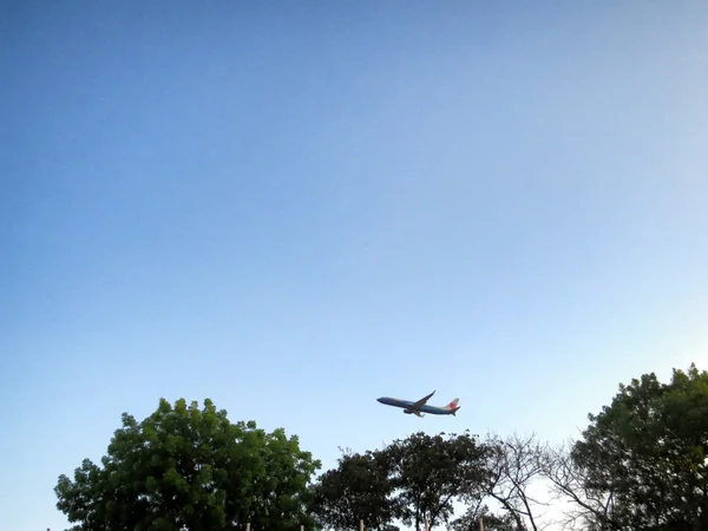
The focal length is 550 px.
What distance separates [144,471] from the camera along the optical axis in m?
22.7

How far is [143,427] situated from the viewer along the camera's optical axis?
2412 cm

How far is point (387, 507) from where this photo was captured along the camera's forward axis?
30.4 metres

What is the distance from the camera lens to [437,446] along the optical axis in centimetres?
3131

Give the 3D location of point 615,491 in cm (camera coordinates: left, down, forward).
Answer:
(-1150, 994, 2438)

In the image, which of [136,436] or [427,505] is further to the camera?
[427,505]

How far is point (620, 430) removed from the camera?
26922mm

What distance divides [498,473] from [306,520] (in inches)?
429

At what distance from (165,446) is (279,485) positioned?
5.72 meters

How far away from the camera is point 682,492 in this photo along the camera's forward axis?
79.1 feet

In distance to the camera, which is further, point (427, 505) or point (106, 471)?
point (427, 505)

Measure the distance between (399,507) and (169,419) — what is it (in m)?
14.1

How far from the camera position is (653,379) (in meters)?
28.8

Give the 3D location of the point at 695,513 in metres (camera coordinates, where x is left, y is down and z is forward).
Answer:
(-14.39, 10.47, 23.34)

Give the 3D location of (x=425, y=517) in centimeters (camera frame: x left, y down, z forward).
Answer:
(-395, 1393, 3064)

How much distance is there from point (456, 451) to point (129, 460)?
17.1m

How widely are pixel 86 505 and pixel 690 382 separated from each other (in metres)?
28.0

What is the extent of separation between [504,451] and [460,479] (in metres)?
2.90

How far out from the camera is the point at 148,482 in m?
21.6

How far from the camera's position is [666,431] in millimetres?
25078

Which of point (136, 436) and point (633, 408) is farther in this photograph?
point (633, 408)
